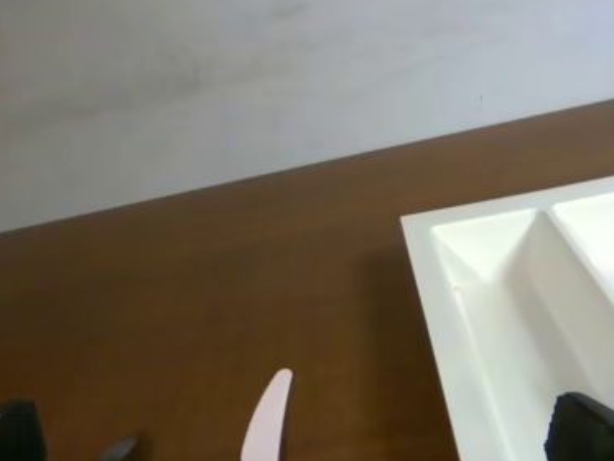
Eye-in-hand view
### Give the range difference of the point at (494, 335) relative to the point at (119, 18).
about -0.207 m

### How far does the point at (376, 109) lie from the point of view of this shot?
about 0.579 m

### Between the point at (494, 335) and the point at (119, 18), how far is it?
about 0.461 m

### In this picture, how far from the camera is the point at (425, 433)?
about 0.281 m

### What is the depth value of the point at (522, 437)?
about 0.266 m

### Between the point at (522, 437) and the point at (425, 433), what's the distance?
about 0.048 m

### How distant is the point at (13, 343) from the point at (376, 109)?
about 0.416 m

